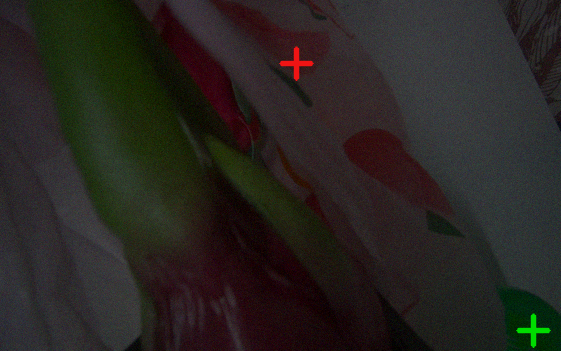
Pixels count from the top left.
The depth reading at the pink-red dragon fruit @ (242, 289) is 5.4 centimetres.
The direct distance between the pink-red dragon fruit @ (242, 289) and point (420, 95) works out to 30.5 centimetres.
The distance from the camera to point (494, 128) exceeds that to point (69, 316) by 11.8 centimetres.
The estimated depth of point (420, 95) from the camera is 25.5 centimetres.
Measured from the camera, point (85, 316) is 16.0 centimetres away.
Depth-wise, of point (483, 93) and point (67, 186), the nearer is point (67, 186).
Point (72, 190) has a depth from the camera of 17.0 centimetres.
